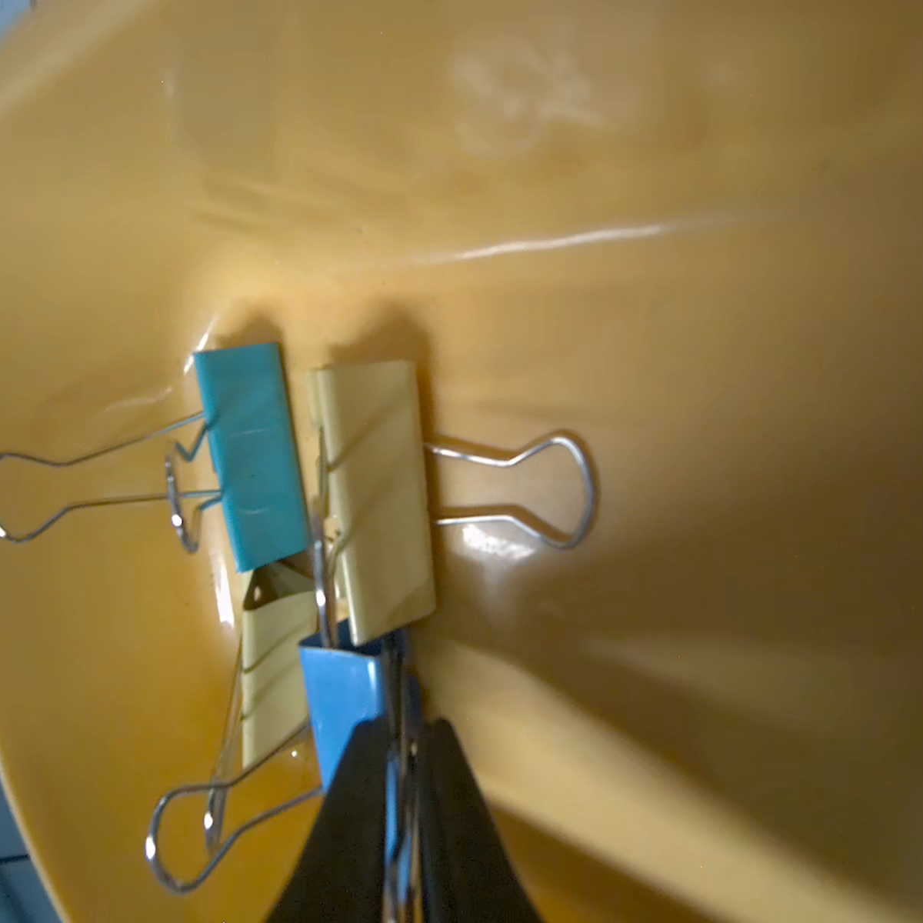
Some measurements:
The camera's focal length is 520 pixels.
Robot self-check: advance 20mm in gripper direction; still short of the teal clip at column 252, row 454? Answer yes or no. Yes.
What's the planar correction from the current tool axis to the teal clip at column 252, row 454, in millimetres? 37mm to the left, 33mm up.
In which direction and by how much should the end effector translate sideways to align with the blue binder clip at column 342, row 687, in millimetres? 14mm to the left.
